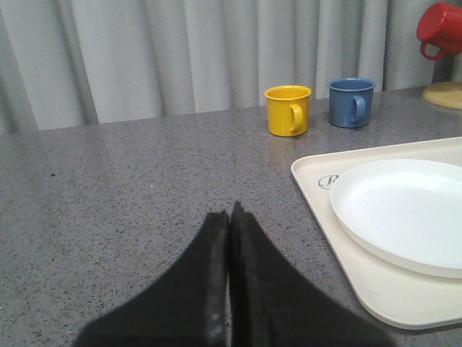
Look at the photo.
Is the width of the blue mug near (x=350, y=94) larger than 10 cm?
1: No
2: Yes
1
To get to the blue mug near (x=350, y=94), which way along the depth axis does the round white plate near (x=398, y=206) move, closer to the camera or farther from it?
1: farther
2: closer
1
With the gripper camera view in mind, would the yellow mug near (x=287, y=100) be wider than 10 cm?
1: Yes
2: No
2
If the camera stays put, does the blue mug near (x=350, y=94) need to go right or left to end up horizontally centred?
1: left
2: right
1
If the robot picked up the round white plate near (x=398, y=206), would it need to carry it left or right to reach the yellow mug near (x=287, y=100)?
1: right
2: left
2
